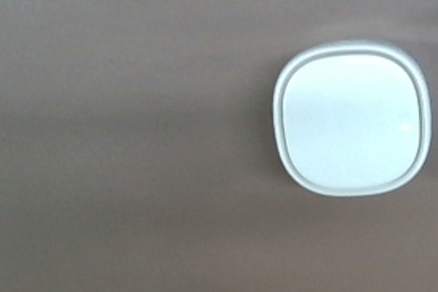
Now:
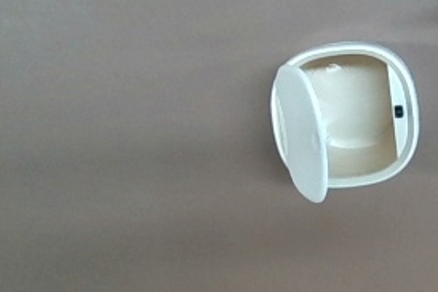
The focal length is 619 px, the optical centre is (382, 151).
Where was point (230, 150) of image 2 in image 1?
[228, 145]
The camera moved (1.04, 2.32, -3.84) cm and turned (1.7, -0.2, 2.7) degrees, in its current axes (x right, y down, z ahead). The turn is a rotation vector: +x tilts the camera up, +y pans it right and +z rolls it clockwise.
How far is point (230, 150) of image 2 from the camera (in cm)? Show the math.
Same point in image 1: (228, 145)
Lens distortion: small
With the camera's turn undone = (228, 145) rotated by (-1.7, 0.2, -2.7) degrees = (231, 171)
Disparity in y = 171 - 150 = 21 px
Pixels from centre = 171 - 151 = 20 px
Depth = (focal length × move down - pixels from centre × move ahead) / disparity = (619 × 2.32 - 20 × (-3.84)) / 21 = (1436.08 - (-76.8)) / 21 = 1512.88 / 21 = 72.0 cm
